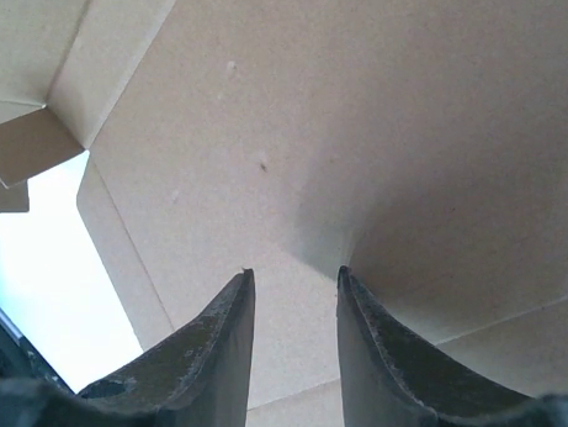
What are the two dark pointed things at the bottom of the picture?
My gripper's fingers.
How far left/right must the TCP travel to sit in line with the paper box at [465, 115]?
1.5 in to the right.
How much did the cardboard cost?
I can't tell from a photo.
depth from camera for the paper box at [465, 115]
4.6 in.
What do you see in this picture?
My two dark gripper fingers are over a plain brown cardboard surface with folds and flaps, with a bright white area at the left.
